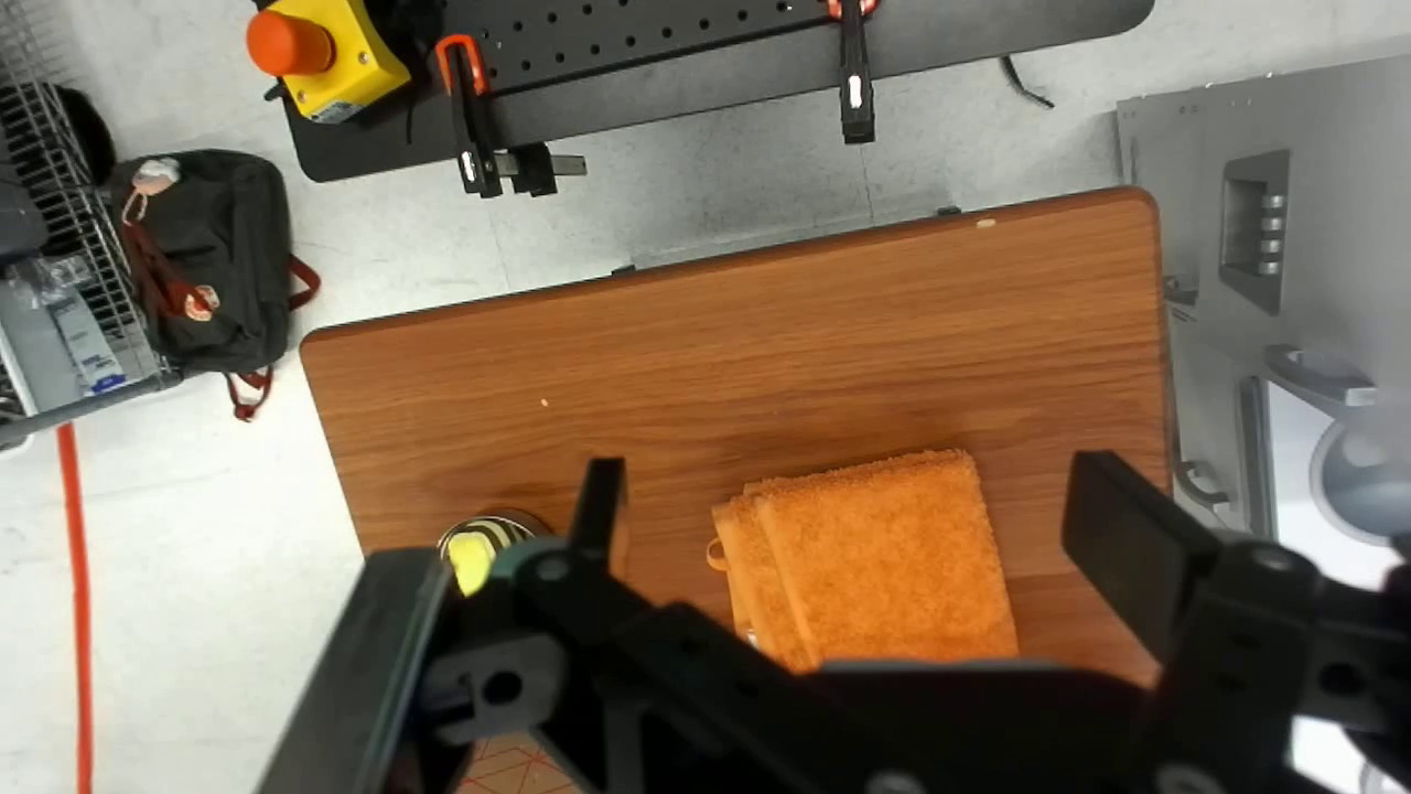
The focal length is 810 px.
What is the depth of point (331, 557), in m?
1.585
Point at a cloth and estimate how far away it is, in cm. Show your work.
Pixel: (893, 562)
Edge pixels: (730, 597), (998, 549)
Size in pixels = √((998 − 730)² + (597 − 549)²) = 272 px
Actual size ≈ 18.0 cm
Depth = focal length × actual size ÷ size in pixels = 810 × 18.0 ÷ 272 = 53.6 cm
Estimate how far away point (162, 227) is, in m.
1.314
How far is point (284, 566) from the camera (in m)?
1.614
